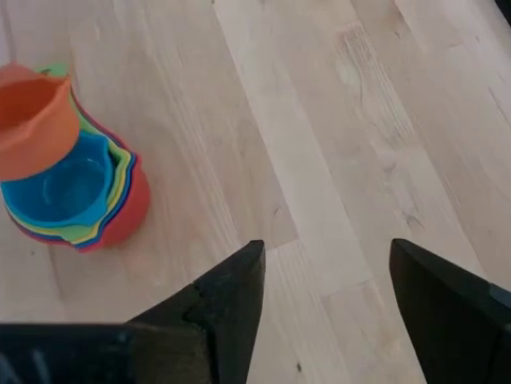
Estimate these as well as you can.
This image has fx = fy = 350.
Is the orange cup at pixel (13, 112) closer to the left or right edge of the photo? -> left
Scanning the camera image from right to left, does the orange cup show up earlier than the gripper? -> no
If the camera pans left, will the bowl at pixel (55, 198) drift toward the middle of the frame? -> yes
